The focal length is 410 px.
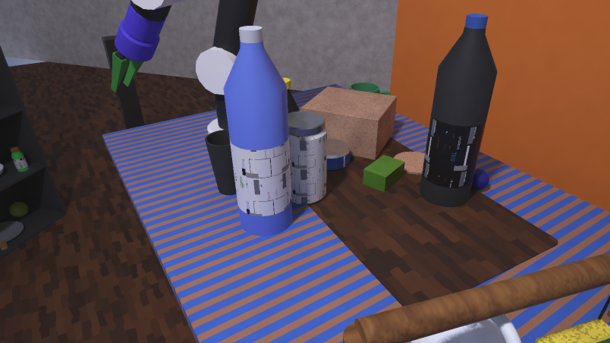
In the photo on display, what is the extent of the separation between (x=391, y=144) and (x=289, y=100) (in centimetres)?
30.0

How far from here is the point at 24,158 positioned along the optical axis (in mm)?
1812

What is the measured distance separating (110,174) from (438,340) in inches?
92.13

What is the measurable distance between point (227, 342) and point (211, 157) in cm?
33.7

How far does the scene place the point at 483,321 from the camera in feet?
1.08

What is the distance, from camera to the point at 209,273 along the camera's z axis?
59.0 cm

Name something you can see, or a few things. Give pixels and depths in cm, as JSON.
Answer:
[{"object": "jar", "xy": [307, 156], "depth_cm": 67.6}, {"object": "cup", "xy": [221, 161], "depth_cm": 72.0}, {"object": "ball", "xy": [479, 179], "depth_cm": 73.6}]

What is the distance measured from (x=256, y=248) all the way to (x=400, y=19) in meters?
1.00

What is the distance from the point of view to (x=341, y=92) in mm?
961

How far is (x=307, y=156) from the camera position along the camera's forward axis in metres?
0.68

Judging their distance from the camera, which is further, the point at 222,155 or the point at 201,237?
the point at 222,155

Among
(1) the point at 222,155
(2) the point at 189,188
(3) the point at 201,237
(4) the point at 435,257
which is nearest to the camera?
(4) the point at 435,257

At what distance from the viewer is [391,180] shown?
0.77 m

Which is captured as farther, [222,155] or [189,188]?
[189,188]

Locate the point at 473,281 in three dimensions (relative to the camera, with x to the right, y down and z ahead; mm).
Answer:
(234, 153, 562)

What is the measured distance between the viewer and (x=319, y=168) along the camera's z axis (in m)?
0.70

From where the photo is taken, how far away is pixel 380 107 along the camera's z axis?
2.888 ft

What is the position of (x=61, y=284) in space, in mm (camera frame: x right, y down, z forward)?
(-942, 438, 1612)
